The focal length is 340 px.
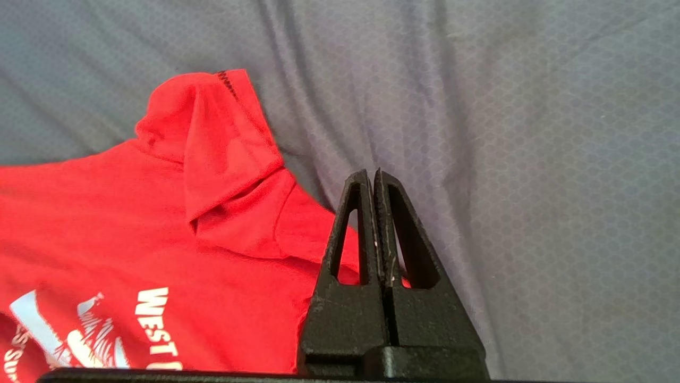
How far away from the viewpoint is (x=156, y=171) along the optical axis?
281 mm

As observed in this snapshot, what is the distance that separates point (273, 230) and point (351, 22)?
6.48 inches

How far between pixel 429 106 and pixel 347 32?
0.09m

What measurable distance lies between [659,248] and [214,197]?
0.28 m

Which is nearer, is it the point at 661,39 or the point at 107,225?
the point at 661,39

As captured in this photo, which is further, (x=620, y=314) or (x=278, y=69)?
(x=278, y=69)

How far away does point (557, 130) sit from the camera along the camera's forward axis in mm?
220

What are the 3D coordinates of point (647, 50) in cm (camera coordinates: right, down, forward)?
(19.2, -8.9, 21.3)

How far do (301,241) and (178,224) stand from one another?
0.10 m

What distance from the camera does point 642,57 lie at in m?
0.21

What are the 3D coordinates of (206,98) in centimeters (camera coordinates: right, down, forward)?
(-9.9, -6.8, 24.8)

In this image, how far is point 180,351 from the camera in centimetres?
25.8

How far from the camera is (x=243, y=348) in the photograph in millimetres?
246

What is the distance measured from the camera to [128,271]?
0.902 ft

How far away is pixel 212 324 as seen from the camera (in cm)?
25.1

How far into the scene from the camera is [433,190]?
0.23 meters

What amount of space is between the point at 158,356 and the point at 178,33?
0.27 metres

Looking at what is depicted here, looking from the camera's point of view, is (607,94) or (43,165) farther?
(43,165)

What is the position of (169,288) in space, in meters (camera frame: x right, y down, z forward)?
(-0.132, 0.074, 0.261)

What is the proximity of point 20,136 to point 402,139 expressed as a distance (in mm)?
368

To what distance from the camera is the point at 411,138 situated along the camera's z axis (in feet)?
0.78
